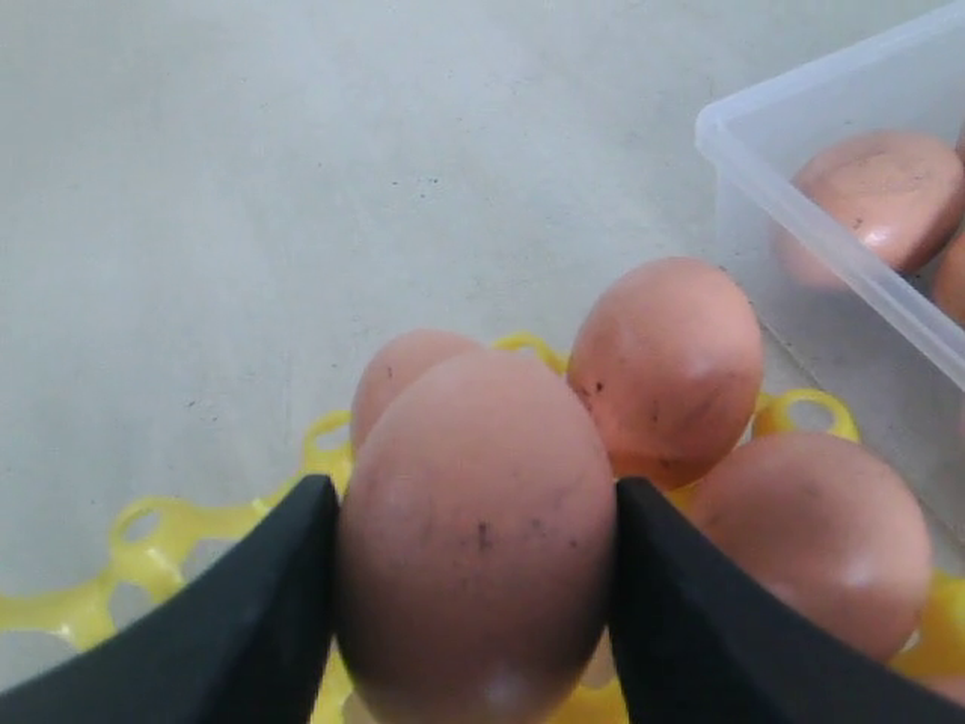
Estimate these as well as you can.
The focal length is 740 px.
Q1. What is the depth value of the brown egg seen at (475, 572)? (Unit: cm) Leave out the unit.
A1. 8.7

